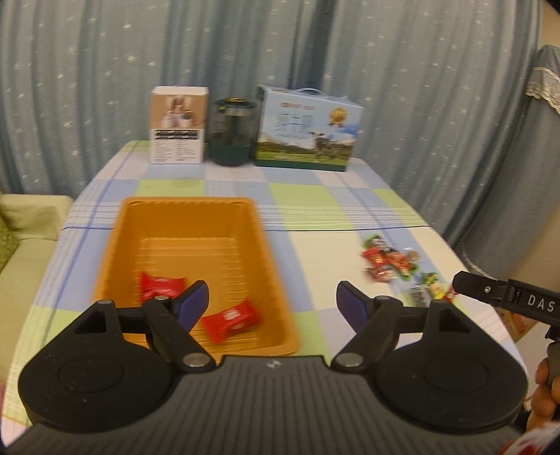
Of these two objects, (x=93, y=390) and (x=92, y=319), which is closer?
(x=93, y=390)

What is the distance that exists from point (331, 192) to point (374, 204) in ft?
0.377

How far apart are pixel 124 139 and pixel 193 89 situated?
376 mm

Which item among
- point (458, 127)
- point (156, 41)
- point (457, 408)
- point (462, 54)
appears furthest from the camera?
point (458, 127)

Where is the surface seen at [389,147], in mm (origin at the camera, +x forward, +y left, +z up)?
(967, -474, 304)

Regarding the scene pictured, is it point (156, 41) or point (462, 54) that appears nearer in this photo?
point (156, 41)

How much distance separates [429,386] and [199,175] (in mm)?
613

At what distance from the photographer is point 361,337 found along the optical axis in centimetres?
7.0

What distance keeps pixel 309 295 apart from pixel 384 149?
2.710 feet

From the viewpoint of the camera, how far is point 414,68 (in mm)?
762

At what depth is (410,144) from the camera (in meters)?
1.031

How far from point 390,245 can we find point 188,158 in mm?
523

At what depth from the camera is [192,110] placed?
0.564 meters

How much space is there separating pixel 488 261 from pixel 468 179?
479 millimetres

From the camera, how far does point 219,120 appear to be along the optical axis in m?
0.600

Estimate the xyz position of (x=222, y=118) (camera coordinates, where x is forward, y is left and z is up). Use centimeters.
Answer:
(59.7, 12.6, 25.0)

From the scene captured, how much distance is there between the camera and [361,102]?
32.69 inches

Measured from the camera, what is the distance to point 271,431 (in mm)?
38

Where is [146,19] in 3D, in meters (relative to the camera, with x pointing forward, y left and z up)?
(0.539, 0.383, 0.607)

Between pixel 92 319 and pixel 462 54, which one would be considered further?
pixel 462 54

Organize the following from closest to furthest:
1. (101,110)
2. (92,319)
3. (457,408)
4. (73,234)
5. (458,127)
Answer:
(457,408), (92,319), (73,234), (101,110), (458,127)

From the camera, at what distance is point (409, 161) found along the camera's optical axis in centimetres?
110.9

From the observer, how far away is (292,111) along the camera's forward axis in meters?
0.622
